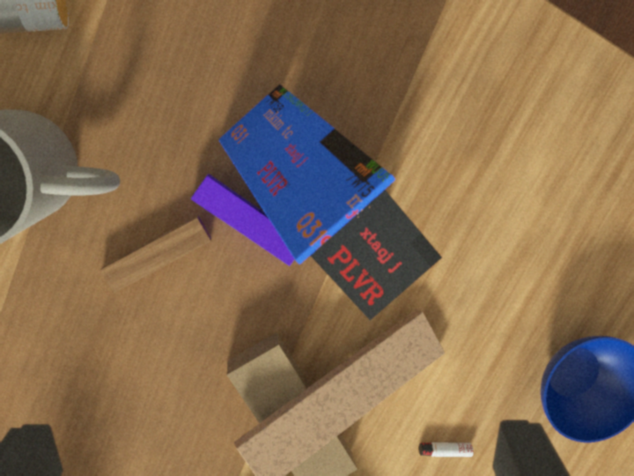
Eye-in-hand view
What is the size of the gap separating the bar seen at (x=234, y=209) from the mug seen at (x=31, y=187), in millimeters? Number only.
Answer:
49
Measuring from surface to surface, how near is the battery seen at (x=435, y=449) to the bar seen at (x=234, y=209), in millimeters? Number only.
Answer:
191
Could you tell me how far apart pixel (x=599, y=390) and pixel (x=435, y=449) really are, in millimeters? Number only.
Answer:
145
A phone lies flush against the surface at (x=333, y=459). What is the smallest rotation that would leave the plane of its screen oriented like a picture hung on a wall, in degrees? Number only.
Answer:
90
